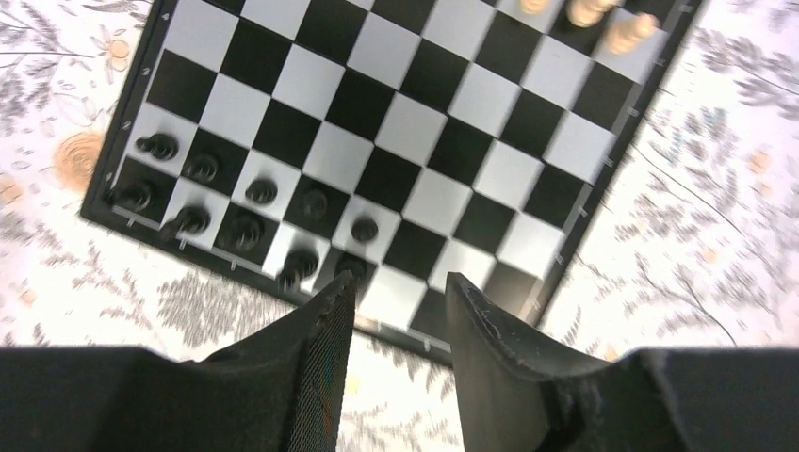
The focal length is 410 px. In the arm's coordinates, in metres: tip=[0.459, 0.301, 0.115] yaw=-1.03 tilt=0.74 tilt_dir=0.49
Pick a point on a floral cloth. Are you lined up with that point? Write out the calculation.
Floral cloth: at (683, 275)
Where the gripper would land, going straight down: (395, 240)
Offset right in the picture ≈ 0.196 m
Offset up in the picture ≈ -0.029 m
Picture right, in the arm's axes = (cos(yaw), sin(yaw)) = (cos(-1.03), sin(-1.03)) = (0.515, -0.857)
Picture up, in the arm's axes = (-sin(yaw), cos(yaw)) = (0.857, 0.515)
Move = offset right · picture right + offset up · picture up = 0.196 · (0.515, -0.857) + (-0.029) · (0.857, 0.515) = (0.076, -0.183) m
Target = tip + move = (0.459, 0.301) + (0.076, -0.183) = (0.535, 0.118) m
Distance to move = √(0.076² + (-0.183)²) = 0.198 m
Lined up (within 0.02 m)? 0.198 ≥ 0.02, so no
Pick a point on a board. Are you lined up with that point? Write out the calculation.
Board: at (445, 112)
Where the gripper would land, going straight down: (395, 240)
Offset right in the picture ≈ 0.030 m
Offset up in the picture ≈ 0.074 m
Picture right, in the arm's axes = (cos(yaw), sin(yaw)) = (cos(-1.03), sin(-1.03)) = (0.515, -0.857)
Picture up, in the arm's axes = (-sin(yaw), cos(yaw)) = (0.857, 0.515)
Move = offset right · picture right + offset up · picture up = 0.030 · (0.515, -0.857) + 0.074 · (0.857, 0.515) = (0.079, 0.012) m
Target = tip + move = (0.459, 0.301) + (0.079, 0.012) = (0.538, 0.313) m
Distance to move = √(0.079² + 0.012²) = 0.080 m
Lined up (within 0.02 m)? 0.080 ≥ 0.02, so no
